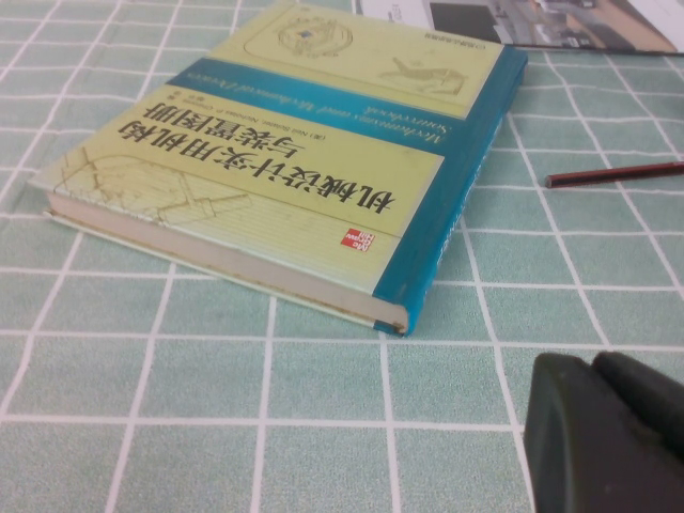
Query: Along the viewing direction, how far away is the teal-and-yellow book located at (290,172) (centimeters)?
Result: 32.1 cm
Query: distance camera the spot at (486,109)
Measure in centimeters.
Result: 37.3 cm
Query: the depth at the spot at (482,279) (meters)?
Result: 0.296 m
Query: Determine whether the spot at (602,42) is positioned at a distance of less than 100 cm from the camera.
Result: Yes
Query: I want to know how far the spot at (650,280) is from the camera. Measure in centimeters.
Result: 29.7 cm
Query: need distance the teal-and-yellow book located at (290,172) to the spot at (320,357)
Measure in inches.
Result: 4.1 in
